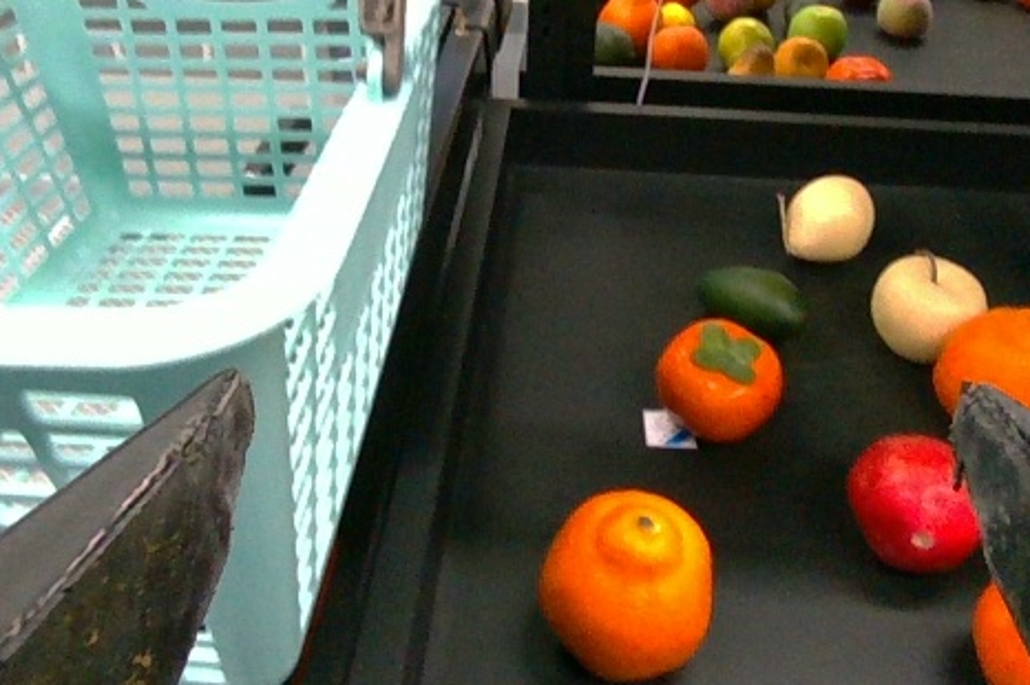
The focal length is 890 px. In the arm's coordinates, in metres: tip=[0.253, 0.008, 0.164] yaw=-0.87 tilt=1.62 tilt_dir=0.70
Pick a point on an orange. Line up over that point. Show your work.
Orange: pixel (624, 582)
Where the gripper would land: below the image
Gap right in the image ≈ 0.054 m
Gap up in the image ≈ 0.239 m
Image right, in the arm's axes = (cos(yaw), sin(yaw)) = (cos(-0.87), sin(-0.87)) = (0.645, -0.764)
Image up, in the arm's axes = (-sin(yaw), cos(yaw)) = (0.764, 0.645)
Move = gap right · image right + gap up · image up = 0.054 · (0.645, -0.764) + 0.239 · (0.764, 0.645) = (0.217, 0.113) m
Goal = tip + move = (0.253, 0.008) + (0.217, 0.113) = (0.470, 0.121) m
Length of the move = √(0.217² + 0.113²) = 0.245 m
Lined up before the move (within 0.02 m)? 0.245 ≥ 0.02, so no
